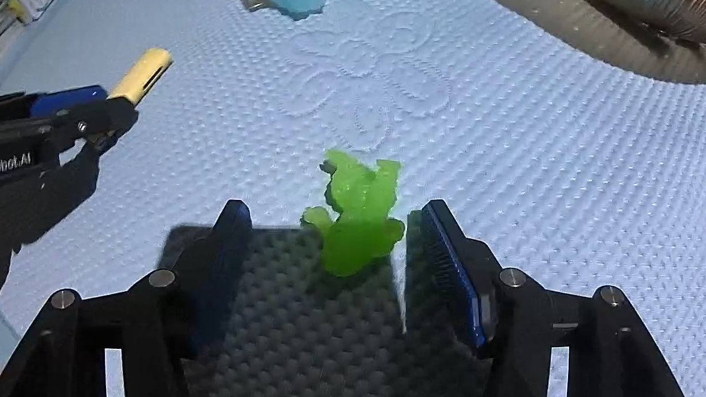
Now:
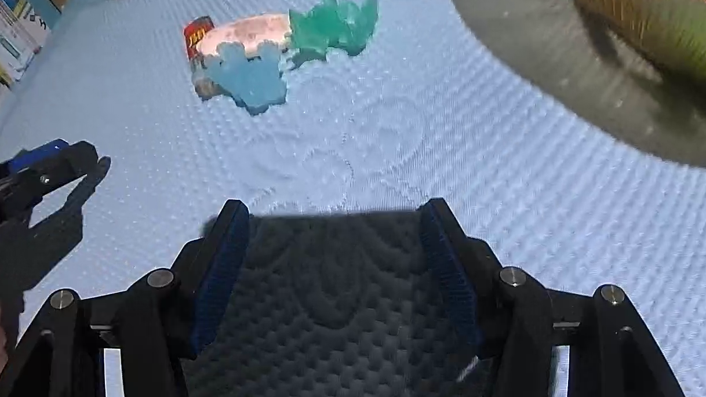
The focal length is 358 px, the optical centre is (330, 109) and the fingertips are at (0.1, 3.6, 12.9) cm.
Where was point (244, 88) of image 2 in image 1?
out of view
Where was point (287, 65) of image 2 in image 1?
out of view
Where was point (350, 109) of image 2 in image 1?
[375, 17]
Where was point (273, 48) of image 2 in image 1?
out of view
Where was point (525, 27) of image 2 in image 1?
out of view
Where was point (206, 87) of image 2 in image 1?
out of view
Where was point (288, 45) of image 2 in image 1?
out of view
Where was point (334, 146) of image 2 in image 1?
[363, 38]
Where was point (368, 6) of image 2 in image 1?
out of view
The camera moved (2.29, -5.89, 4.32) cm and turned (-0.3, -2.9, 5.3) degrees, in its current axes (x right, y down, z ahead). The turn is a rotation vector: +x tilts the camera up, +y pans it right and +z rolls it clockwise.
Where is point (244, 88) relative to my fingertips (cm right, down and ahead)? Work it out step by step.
Match in image 1: out of view, so can't triangulate
Depth ≈ 17.5 cm
Right of the camera = (x − centre x) × depth / focal length = (244 − 330) × 17.5 / 358 = -4.2 cm
Down from the camera = (y − centre y) × depth / focal length = (88 − 109) × 17.5 / 358 = -1.0 cm
Offset = (right, down, depth) − fingertips = (-4.2, -1.0, 17.5) − (0.1, 3.6, 12.9) = (-4.3, -4.6, 4.6) cm
Would the fingertips close on that exact spot? no
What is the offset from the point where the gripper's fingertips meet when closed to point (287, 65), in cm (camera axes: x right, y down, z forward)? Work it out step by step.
Match in image 1: out of view, so can't triangulate
Depth ≈ 19.3 cm
Right of the camera = (x − centre x) × depth / focal length = (287 − 330) × 19.3 / 358 = -2.3 cm
Down from the camera = (y − centre y) × depth / focal length = (65 − 109) × 19.3 / 358 = -2.4 cm
Offset = (right, down, depth) − fingertips = (-2.3, -2.4, 19.3) − (0.1, 3.6, 12.9) = (-2.4, -6.0, 6.4) cm
Would the fingertips close on that exact spot? no
